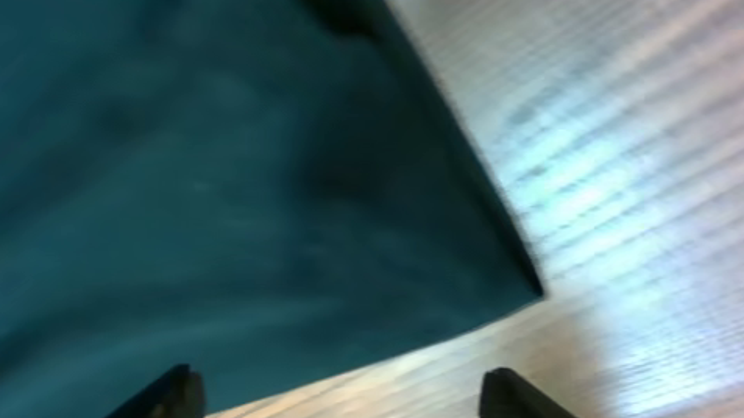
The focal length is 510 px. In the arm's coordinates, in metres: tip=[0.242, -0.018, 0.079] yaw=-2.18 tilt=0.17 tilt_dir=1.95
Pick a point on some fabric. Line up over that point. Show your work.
Fabric: pixel (155, 184)
Where the gripper would land: (366, 169)
Offset right in the picture: about -0.077 m
Offset up in the picture: about -0.011 m
Picture right, in the arm's axes = (cos(yaw), sin(yaw)) = (cos(-2.18), sin(-2.18)) = (-0.572, -0.820)
Picture up, in the arm's axes = (-sin(yaw), cos(yaw)) = (0.820, -0.572)
Move = offset right * picture right + offset up * picture up = -0.077 * (-0.572, -0.820) + (-0.011) * (0.820, -0.572) = (0.035, 0.069) m
Target = tip + move = (0.242, -0.018) + (0.035, 0.069) = (0.277, 0.051) m
Length of the move = sqrt(0.035^2 + 0.069^2) = 0.077 m
Lined up to begin with (within 0.02 m)? 0.077 >= 0.02, so no
